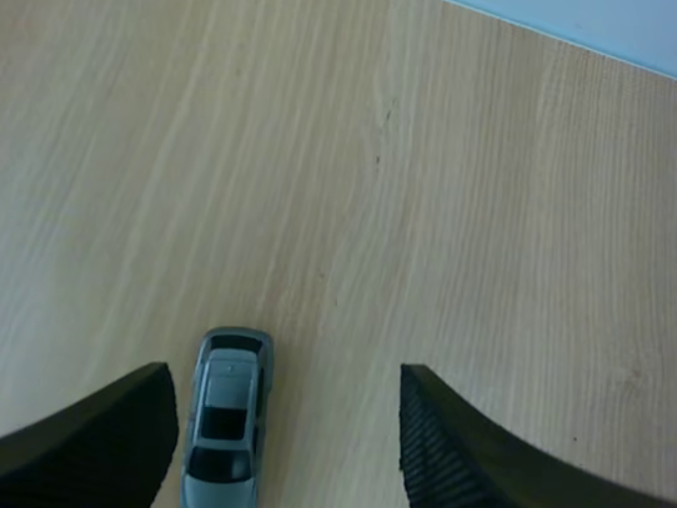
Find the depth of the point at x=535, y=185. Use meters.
0.224 m
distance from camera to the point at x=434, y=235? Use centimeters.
20.9 cm
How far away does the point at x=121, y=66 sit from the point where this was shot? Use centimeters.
20.0 cm
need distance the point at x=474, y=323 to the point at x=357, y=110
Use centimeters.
10.6 cm
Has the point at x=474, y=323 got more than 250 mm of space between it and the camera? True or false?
False
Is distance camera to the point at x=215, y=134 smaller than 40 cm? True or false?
True
